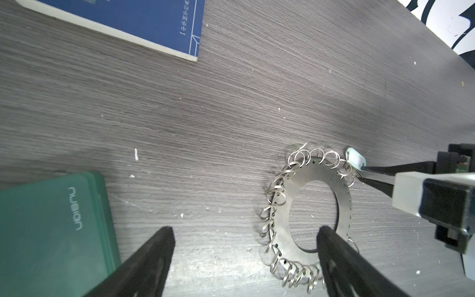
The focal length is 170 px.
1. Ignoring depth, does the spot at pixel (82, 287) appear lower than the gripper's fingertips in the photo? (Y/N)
Y.
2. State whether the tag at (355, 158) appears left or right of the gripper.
Right for the tag at (355, 158).
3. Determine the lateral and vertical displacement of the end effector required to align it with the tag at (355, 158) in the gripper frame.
The gripper should go 0.178m to the right and 0.050m down.
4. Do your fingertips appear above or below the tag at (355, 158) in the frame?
The fingertips appear below the tag at (355, 158) in the frame.
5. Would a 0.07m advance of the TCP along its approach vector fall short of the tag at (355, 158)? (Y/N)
Y
